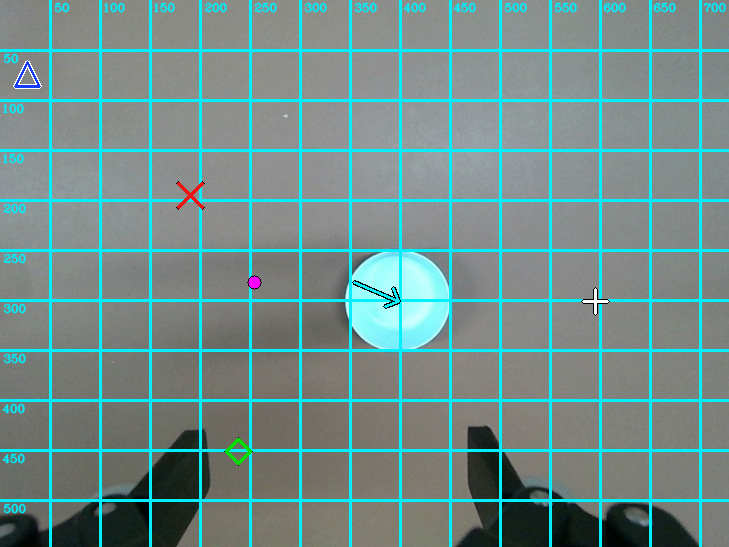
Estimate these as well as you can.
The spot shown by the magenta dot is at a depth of 0.553 meters.
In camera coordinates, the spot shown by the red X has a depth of 0.536 meters.
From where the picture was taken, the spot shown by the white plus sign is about 0.539 meters away.
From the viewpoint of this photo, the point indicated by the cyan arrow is 0.549 meters away.
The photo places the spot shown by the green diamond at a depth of 0.596 meters.
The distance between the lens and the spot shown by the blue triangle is 0.517 meters.
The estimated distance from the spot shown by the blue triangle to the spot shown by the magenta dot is 0.359 meters.
